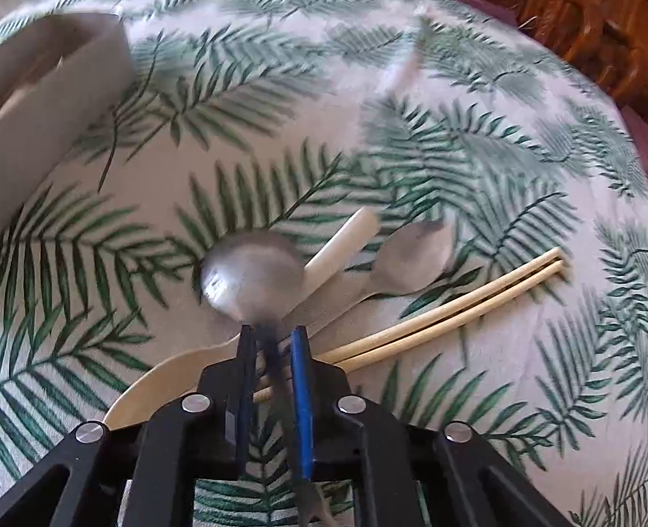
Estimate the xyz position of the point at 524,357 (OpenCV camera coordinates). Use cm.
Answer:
(10.7, 4.9, 15.4)

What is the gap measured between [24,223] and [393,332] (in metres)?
0.20

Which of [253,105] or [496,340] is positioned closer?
[496,340]

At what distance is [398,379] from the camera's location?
139 mm

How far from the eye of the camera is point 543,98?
0.29 meters

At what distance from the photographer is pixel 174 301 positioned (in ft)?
0.45

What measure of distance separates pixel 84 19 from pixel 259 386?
27.6 centimetres

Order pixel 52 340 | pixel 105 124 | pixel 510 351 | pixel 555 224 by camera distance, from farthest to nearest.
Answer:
pixel 555 224
pixel 105 124
pixel 510 351
pixel 52 340

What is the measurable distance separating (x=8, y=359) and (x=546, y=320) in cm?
28.1

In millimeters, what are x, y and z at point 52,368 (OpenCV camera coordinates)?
(-116, 48, 111)

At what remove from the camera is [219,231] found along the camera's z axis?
0.15 m

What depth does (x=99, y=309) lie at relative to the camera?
128 mm

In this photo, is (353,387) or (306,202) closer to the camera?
(353,387)

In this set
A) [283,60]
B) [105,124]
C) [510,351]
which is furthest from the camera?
[283,60]

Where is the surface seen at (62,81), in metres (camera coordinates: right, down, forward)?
(-0.140, -0.101, 0.129)

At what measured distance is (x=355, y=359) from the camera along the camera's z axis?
13.9 cm

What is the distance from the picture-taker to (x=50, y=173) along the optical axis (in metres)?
0.15

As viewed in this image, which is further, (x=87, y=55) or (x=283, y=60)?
(x=283, y=60)

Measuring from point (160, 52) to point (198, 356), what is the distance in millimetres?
239

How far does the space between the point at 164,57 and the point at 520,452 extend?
13.61 inches

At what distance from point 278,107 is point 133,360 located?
0.550 feet

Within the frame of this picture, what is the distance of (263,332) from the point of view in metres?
0.13

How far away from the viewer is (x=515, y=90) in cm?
27.8
